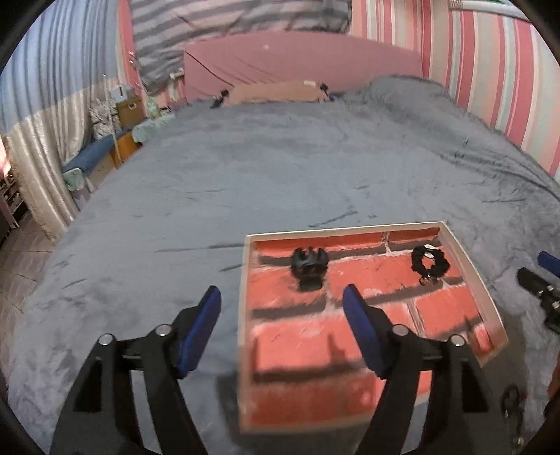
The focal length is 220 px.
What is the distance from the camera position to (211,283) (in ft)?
0.889

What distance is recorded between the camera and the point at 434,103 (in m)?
0.910

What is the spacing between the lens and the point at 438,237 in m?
0.307

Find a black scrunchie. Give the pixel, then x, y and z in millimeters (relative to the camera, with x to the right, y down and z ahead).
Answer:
[429, 263], at (230, 53, 272)

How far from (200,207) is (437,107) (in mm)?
1286

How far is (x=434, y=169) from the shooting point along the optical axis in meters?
0.503

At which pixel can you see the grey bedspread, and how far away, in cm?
(280, 168), 49.6 cm

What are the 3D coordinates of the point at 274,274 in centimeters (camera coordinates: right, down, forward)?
(-0.8, 5.9, 27.9)

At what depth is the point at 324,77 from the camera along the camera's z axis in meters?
1.303

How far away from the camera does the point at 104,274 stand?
273 mm

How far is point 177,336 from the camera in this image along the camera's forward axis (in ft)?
0.232

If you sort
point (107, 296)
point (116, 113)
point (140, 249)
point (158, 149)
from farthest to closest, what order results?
point (116, 113) → point (158, 149) → point (140, 249) → point (107, 296)

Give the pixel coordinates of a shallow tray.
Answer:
[469,266]

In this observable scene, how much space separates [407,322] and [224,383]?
221 mm

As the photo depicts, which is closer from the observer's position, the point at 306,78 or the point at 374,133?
the point at 374,133

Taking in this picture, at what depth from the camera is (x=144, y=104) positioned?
4.684ft

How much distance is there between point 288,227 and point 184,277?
7.07 inches

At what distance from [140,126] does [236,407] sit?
1.836 meters

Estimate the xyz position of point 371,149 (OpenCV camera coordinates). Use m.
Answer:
(0.276, -0.244, 0.583)

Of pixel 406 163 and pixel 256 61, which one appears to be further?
pixel 256 61
